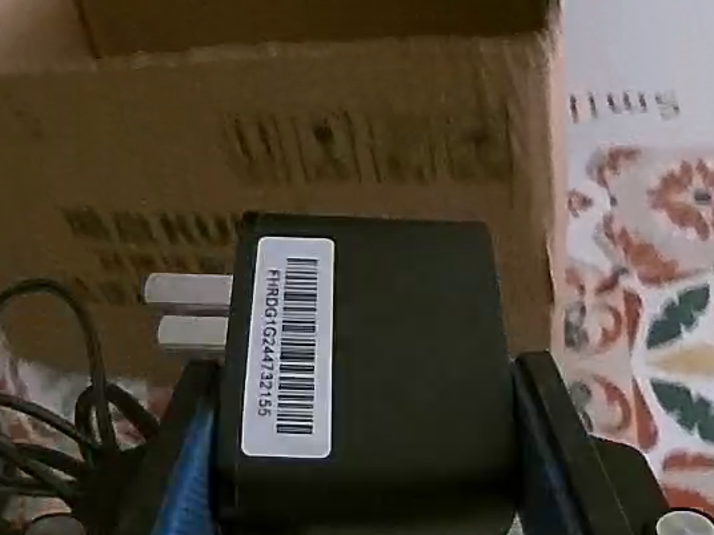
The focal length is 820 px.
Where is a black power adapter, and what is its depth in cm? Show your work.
Position in the image: (362, 382)
Edge pixels: (221, 389), (512, 389)
Size in pixels = 512 - 221 = 291 px
Real size ~ 4.0 cm
Depth = focal length * real size / size in pixels = 820 * 4.0 / 291 = 11.3 cm
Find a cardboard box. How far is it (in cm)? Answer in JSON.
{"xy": [155, 76], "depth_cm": 22.7}
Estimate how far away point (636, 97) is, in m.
0.443
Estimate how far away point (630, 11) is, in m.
0.523
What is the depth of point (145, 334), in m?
0.304
